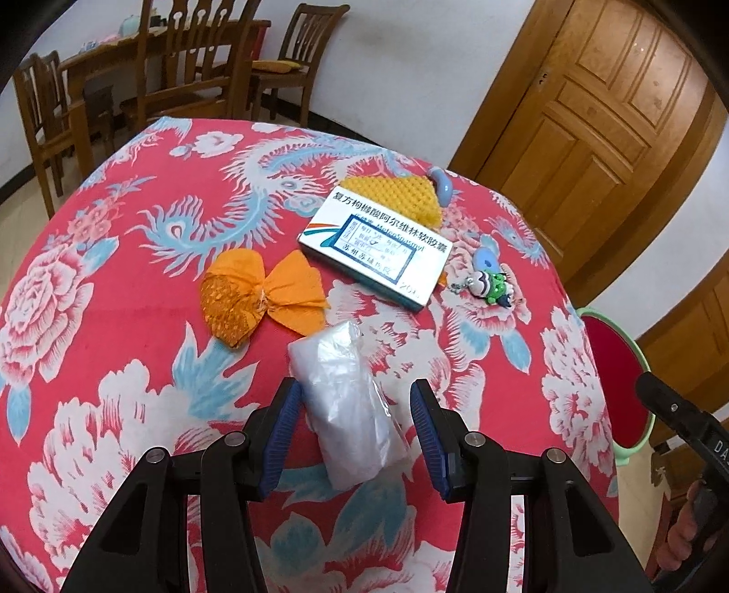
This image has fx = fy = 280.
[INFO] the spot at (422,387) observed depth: 4 inches
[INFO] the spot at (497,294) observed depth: 8 inches
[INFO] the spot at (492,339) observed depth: 8 inches
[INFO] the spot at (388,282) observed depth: 7 inches
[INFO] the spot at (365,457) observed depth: 4 inches
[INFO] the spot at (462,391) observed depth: 6 inches
